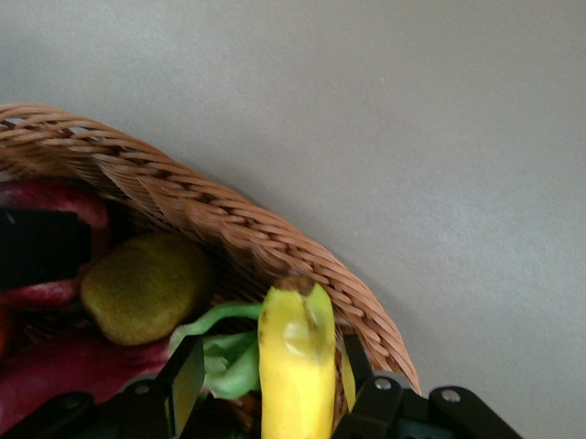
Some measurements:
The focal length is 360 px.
the point at (486, 202) distance from viewpoint = 8.8 inches
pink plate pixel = not found
lens-to-brownish-green fruit distance = 7.2 inches
